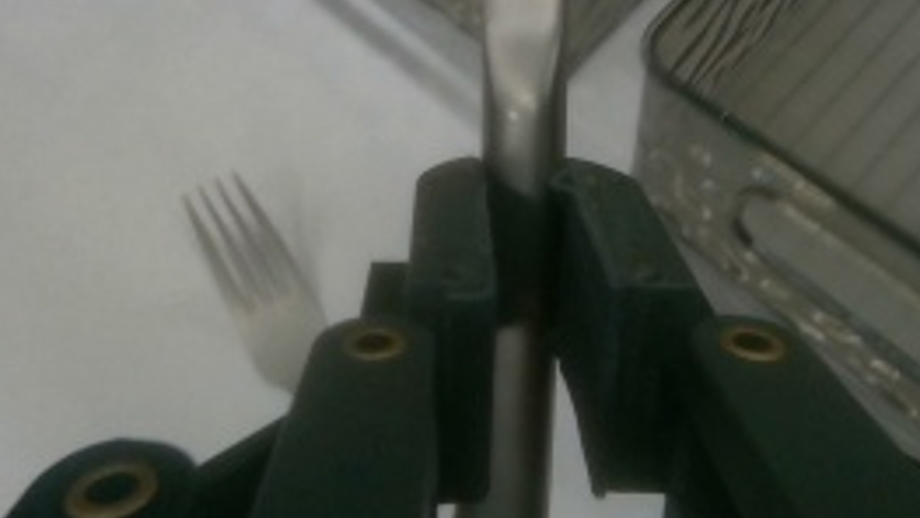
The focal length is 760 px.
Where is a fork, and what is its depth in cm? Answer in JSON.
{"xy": [271, 299], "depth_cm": 23.0}
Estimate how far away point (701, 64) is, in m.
0.207
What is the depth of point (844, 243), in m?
0.154
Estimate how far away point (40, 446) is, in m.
0.221
